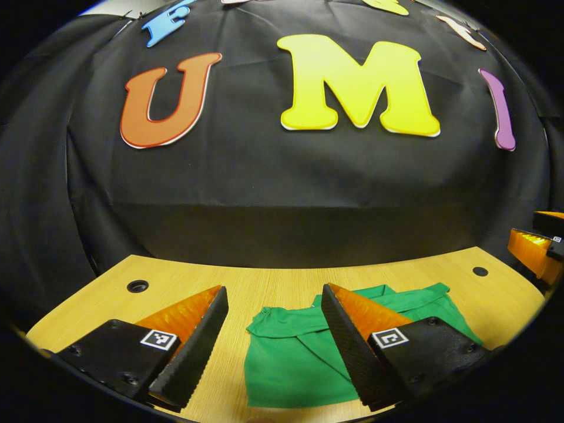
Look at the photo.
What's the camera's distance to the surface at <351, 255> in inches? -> 16.8 inches
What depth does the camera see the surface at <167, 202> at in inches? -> 14.6 inches
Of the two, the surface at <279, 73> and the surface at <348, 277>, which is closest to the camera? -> the surface at <279, 73>
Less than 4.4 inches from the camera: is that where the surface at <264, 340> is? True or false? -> false
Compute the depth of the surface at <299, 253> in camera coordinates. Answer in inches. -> 16.8 inches
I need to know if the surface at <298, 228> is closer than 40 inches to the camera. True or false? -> true
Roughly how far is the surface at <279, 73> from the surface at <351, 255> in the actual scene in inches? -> 19.5 inches
